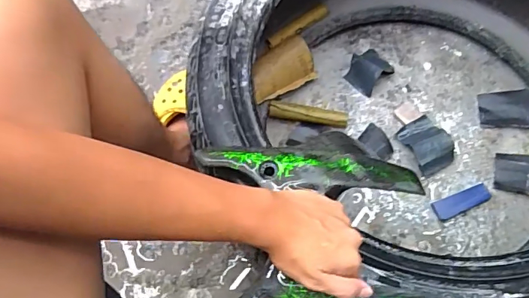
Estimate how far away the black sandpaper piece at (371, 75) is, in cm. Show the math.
Edge pixels: (380, 56), (352, 86)
Actual size ≈ 7.8 cm
Size in pixels = sqrt((380 - 352)^2 + (86 - 56)^2) = 41 px
Focal length ≈ 450 px
Depth = focal length * actual size / size in pixels = 450 * 7.8 / 41 = 85.6 cm
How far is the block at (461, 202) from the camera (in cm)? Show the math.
Edge pixels: (434, 214), (489, 190)
Actual size ≈ 10.2 cm
Size in pixels = sqrt((489 - 434)^2 + (214 - 190)^2) = 60 px
Depth = focal length * actual size / size in pixels = 450 * 10.2 / 60 = 76.5 cm
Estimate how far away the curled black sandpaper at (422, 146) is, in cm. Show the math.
Edge pixels: (412, 121), (444, 168)
Actual size ≈ 9.9 cm
Size in pixels = sqrt((444 - 412)^2 + (168 - 121)^2) = 57 px
Depth = focal length * actual size / size in pixels = 450 * 9.9 / 57 = 78.2 cm
